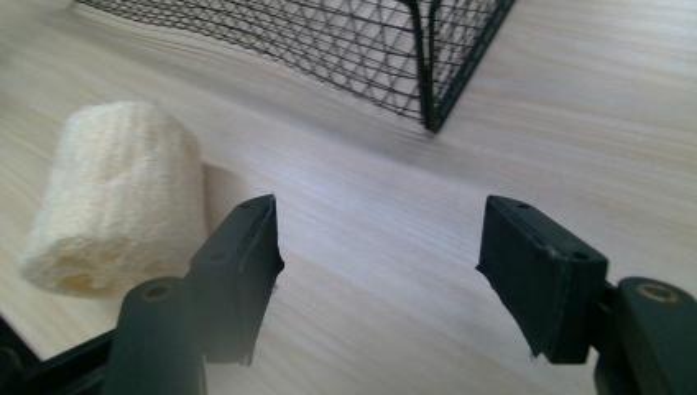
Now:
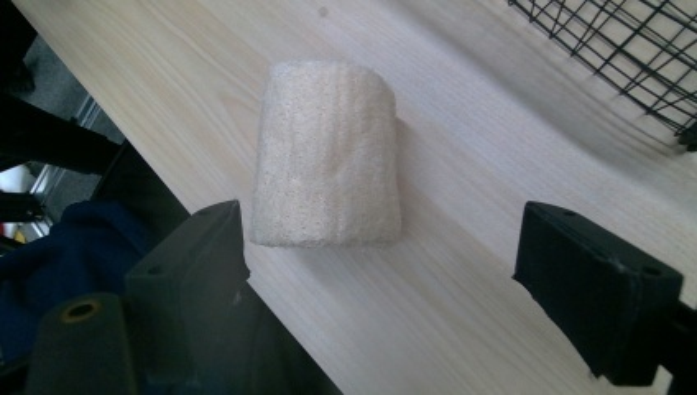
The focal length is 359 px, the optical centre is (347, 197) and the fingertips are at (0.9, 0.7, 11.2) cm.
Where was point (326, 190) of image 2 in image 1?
[94, 193]
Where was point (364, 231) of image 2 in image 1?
[137, 230]
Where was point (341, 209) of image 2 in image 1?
[108, 209]
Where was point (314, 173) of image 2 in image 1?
[84, 181]
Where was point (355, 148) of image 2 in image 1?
[135, 162]
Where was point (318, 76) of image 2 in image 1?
[103, 112]
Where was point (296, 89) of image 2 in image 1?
[82, 124]
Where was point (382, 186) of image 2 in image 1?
[165, 194]
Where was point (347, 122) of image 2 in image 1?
[127, 142]
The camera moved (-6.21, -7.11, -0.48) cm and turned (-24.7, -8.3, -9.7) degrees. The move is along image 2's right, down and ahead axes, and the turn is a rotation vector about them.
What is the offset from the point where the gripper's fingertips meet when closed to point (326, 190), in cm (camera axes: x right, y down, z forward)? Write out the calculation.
In image 1: (94, 193)
Lens distortion: small
Corrected for the turn = (94, 193) rotated by (24.7, 8.3, 9.7) degrees = (157, -7)
Disparity in y = -7 - 190 = -197 px
Pixels from centre = -7 - 197 = -204 px
Depth = (focal length * move down - pixels from centre * move ahead) / disparity = (359 * (-7.11) - (-204) * (-0.48)) / (-197) = (-2552.49 - 97.92) / (-197) = -2650.41 / (-197) = 13.5 cm
Right of the camera = (x - centre x) * depth / focal length = (326 - 347) * 13.5 / 359 = -0.8 cm
Down from the camera = (y - centre y) * depth / focal length = (190 - 197) * 13.5 / 359 = -0.3 cm
Offset = (right, down, depth) - fingertips = (-0.8, -0.3, 13.5) - (0.9, 0.7, 11.2) = (-1.7, -1.0, 2.3) cm
Between the fingers? no
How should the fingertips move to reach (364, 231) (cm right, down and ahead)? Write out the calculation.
In image 1: (137, 230)
Lens distortion: small
Corrected for the turn = (137, 230) rotated by (24.7, 8.3, 9.7) degrees = (200, 41)
Disparity in y = 41 - 231 = -190 px
Pixels from centre = 41 - 197 = -156 px
Depth = (focal length * move down - pixels from centre * move ahead) / disparity = (359 * (-7.11) - (-156) * (-0.48)) / (-190) = (-2552.49 - 74.88) / (-190) = -2627.37 / (-190) = 13.8 cm
Right of the camera = (x - centre x) * depth / focal length = (364 - 347) * 13.8 / 359 = 0.7 cm
Down from the camera = (y - centre y) * depth / focal length = (231 - 197) * 13.8 / 359 = 1.3 cm
Offset = (right, down, depth) - fingertips = (0.7, 1.3, 13.8) - (0.9, 0.7, 11.2) = (-0.2, 0.6, 2.6) cm
Between the fingers? no
